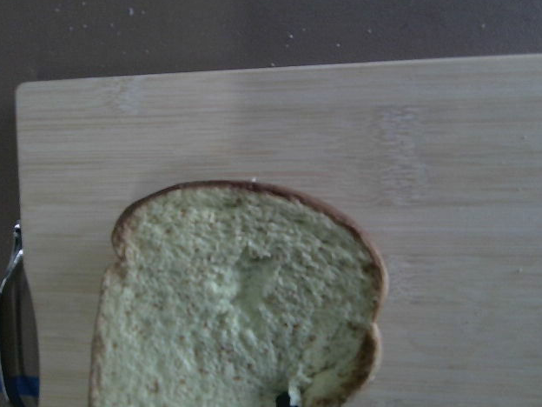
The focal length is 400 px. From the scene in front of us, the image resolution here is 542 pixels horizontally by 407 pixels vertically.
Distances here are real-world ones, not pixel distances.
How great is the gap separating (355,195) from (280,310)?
52mm

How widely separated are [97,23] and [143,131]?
0.216 ft

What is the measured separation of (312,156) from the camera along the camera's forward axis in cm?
15.6

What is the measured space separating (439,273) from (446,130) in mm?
54

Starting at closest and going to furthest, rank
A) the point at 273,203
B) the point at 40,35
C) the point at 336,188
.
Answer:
the point at 273,203 → the point at 336,188 → the point at 40,35

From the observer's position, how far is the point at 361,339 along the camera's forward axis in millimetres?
139

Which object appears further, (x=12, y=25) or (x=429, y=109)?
(x=12, y=25)

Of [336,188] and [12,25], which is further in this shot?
[12,25]

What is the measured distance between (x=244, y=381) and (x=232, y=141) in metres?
0.089

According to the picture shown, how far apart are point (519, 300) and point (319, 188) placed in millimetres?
87

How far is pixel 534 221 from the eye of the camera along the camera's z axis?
149 mm

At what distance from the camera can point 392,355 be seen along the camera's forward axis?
0.156m

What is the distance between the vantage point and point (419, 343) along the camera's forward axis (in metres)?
0.155

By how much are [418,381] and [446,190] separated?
2.93 inches

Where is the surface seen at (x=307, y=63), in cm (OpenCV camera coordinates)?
(1.6, -6.1, 17.4)

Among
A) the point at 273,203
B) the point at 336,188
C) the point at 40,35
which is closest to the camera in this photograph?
the point at 273,203

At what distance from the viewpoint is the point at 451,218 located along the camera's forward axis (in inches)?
5.97

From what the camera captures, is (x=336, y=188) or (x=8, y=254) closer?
(x=336, y=188)

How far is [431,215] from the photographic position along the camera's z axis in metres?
0.152

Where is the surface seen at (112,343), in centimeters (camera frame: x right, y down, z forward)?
(-5.5, 4.8, 13.9)

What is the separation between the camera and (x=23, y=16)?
0.628 ft

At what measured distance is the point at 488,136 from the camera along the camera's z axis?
5.86 inches

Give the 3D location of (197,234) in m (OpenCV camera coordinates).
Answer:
(-0.025, 0.011, 0.139)
